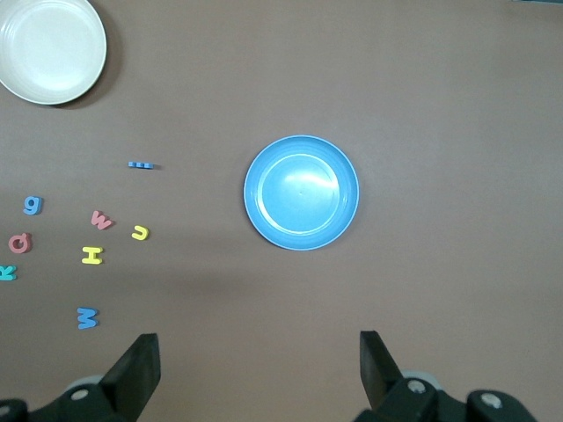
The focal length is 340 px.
[request] does the camera sit more than 1400 mm from the spot at 90,324
Write 1 for yes and 0 for no.
[reply] 0
[request] Taking depth into account, what's the distance between the spot at 506,331 and the spot at 332,121?
[reply] 499 mm.
[request] So how far is the spot at 150,389 from the spot at 90,324?
[reply] 563 mm.
[request] Depth estimate for the spot at 310,215, please.
[reply] 604 mm.
[request] Estimate depth: the spot at 150,389.
[reply] 137 mm.
[request] Range to the spot at 332,121?
[reply] 602 mm.
[request] Depth estimate for the spot at 146,280, please.
[reply] 607 mm.
[request] what is distance of the spot at 455,198 to the camera
[reply] 609 mm.
